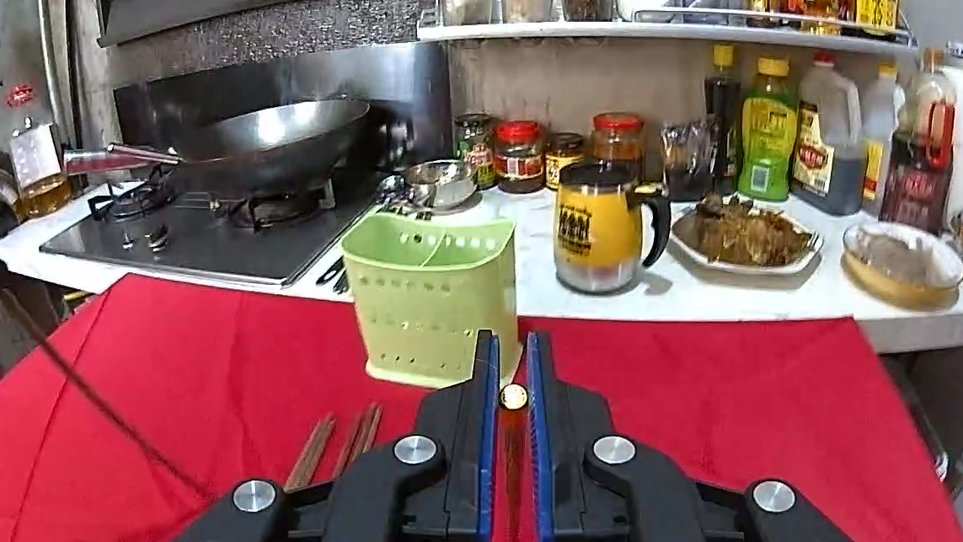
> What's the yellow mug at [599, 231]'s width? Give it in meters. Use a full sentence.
The yellow mug at [599, 231] is approximately 0.13 meters in width.
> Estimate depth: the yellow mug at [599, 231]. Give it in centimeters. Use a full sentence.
From where the picture was taken, the yellow mug at [599, 231] is about 55 centimeters away.
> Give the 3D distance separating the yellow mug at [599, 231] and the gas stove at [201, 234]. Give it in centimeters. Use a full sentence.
In the real scene, the yellow mug at [599, 231] and the gas stove at [201, 234] are separated by 65 centimeters, point to point.
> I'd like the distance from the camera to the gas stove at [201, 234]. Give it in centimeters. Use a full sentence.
The gas stove at [201, 234] sits 76 centimeters from the camera.
